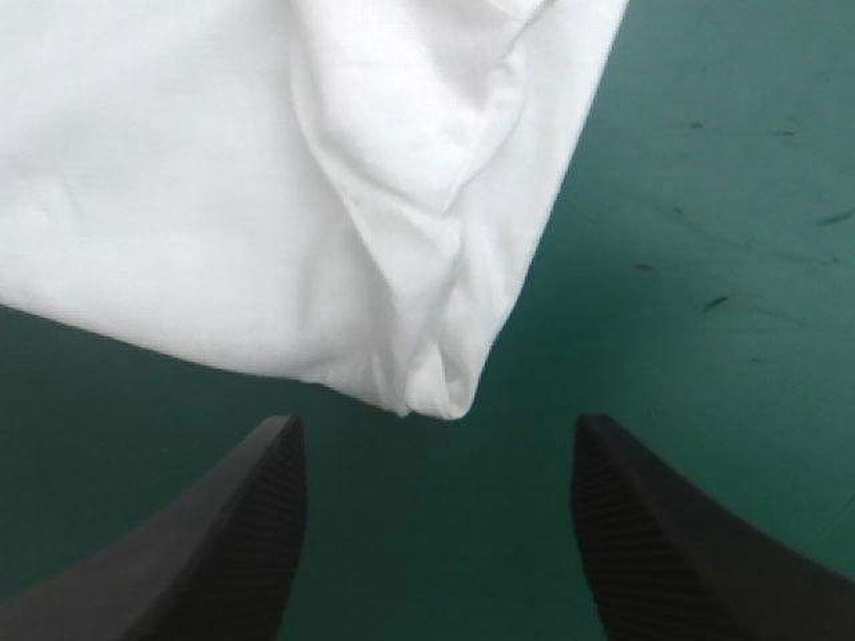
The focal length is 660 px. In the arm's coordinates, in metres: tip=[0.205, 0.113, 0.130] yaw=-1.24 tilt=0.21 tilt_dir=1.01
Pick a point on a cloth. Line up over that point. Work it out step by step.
Cloth: at (301, 190)
Where the gripper would land: (456, 379)
Error right in the picture: about -0.040 m
Error up in the picture: about 0.047 m
Picture right, in the arm's axes = (cos(yaw), sin(yaw)) = (cos(-1.24), sin(-1.24)) = (0.325, -0.946)
Picture up, in the arm's axes = (-sin(yaw), cos(yaw)) = (0.946, 0.325)
Move = error right * picture right + error up * picture up = -0.040 * (0.325, -0.946) + 0.047 * (0.946, 0.325) = (0.031, 0.053) m
Target = tip + move = (0.205, 0.113) + (0.031, 0.053) = (0.236, 0.166) m
Length of the move = sqrt(0.031^2 + 0.053^2) = 0.061 m
Lined up to begin with (within 0.02 m)? 0.061 >= 0.02, so no
